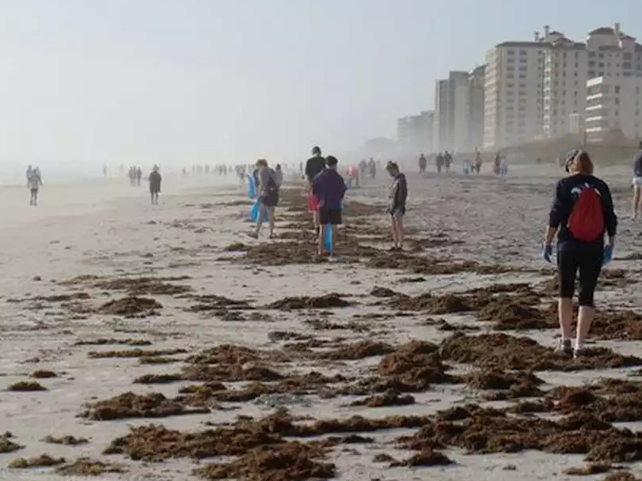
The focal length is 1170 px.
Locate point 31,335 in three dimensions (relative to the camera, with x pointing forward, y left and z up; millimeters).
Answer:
(11268, 2760, -901)

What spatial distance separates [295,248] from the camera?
2091 cm

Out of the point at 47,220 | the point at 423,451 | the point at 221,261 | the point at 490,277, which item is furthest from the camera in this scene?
the point at 47,220

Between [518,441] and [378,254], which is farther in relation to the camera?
[378,254]

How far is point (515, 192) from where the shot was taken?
48022mm

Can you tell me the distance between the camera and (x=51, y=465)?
6009 millimetres

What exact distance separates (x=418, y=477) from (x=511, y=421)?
1.23 meters

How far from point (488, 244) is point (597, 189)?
1148cm

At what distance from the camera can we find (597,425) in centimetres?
647

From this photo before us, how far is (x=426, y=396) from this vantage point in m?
7.66

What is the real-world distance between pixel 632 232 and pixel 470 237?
10.1 feet

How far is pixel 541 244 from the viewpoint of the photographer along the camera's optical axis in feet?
66.4

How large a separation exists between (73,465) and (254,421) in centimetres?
128

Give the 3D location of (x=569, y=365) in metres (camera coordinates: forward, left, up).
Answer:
(8.59, -1.82, -0.92)

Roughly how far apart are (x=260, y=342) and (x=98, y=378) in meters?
2.02

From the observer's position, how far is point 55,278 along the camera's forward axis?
17340 mm

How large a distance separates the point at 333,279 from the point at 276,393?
7.99m

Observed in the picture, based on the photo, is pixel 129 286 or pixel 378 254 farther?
pixel 378 254

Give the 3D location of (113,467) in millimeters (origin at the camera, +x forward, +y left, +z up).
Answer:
(5911, 1037, -1138)

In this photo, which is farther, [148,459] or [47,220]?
[47,220]

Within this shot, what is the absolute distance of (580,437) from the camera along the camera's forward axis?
6126mm

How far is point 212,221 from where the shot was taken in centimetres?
3211

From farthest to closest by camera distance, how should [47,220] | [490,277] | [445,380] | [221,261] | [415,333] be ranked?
[47,220] → [221,261] → [490,277] → [415,333] → [445,380]
